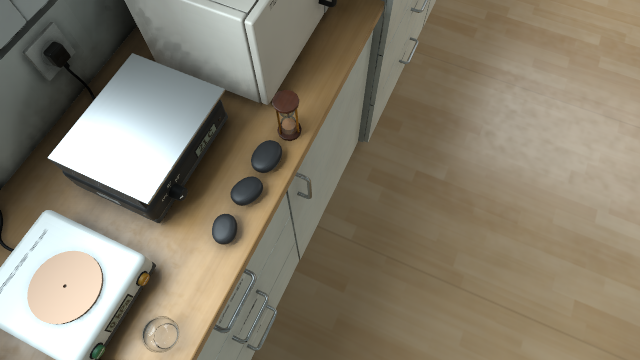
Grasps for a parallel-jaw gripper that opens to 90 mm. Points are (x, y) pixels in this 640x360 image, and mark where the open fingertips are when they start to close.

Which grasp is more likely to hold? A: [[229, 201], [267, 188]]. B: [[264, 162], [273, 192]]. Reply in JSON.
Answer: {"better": "A", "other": "misses"}

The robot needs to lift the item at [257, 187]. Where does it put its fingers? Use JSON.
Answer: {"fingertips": [[227, 200], [267, 185]]}

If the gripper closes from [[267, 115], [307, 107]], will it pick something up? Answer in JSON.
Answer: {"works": true}

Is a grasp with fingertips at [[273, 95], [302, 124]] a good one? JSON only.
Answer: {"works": true}

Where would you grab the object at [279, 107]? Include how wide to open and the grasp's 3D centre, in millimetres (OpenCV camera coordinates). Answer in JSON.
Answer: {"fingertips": [[268, 112], [304, 108]], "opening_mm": 71, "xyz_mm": [-65, -136, 871]}

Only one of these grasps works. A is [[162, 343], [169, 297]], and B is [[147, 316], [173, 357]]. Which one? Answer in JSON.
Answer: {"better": "B", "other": "finger_hits_object"}

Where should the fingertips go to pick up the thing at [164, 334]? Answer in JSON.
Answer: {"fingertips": [[152, 359], [172, 311]]}

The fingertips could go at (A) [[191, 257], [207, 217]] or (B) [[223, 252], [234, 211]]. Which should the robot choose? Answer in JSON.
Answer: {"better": "B", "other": "misses"}

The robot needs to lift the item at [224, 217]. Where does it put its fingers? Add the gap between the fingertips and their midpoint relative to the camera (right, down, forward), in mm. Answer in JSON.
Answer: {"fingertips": [[208, 241], [242, 220]], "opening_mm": 73, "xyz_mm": [-179, 96, 844]}

